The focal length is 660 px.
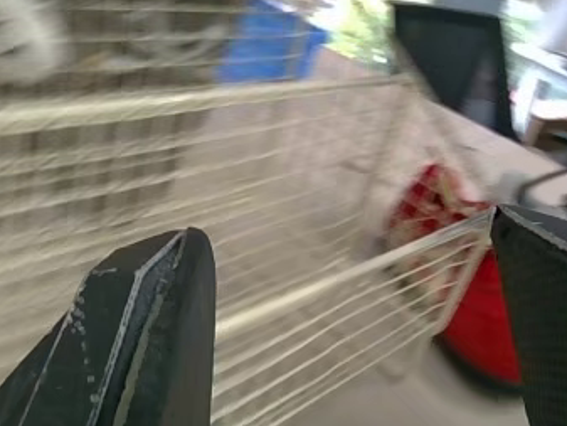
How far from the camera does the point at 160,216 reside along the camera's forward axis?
38.9 cm

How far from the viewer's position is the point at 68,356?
6.5cm

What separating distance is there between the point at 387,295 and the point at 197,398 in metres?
0.285

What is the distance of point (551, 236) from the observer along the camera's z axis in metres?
0.083

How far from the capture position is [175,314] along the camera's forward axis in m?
0.070

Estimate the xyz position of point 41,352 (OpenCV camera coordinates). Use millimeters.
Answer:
(-24, 14, 66)

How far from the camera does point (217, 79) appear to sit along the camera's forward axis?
341 mm

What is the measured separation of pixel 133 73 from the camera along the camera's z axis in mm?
296

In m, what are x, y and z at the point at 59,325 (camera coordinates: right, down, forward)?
(-0.023, 0.012, 0.069)

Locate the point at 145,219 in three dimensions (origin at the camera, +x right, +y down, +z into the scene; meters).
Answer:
(-0.078, 0.003, 0.377)

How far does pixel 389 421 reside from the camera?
0.311m

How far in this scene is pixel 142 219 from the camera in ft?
1.228

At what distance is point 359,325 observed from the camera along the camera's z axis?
358 millimetres
